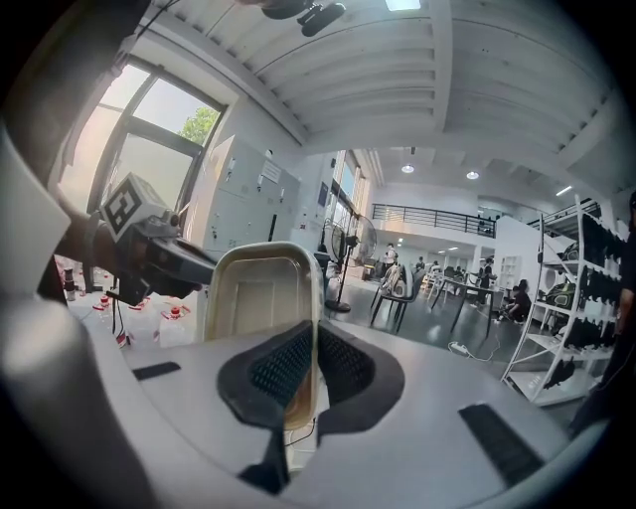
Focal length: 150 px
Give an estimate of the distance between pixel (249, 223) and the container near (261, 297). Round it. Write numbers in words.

One hundred twenty-five centimetres

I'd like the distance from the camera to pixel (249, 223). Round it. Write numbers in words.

One hundred twenty-three centimetres

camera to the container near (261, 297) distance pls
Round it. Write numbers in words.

Thirteen centimetres

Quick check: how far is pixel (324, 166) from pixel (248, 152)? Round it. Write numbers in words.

Two hundred eleven centimetres

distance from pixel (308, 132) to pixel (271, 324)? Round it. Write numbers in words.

Two hundred seventy-five centimetres

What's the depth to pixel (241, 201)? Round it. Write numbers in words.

One hundred twelve centimetres

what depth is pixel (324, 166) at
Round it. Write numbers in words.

Two hundred eighty-five centimetres

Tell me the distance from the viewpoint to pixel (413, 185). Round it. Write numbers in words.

Five hundred eighty-eight centimetres

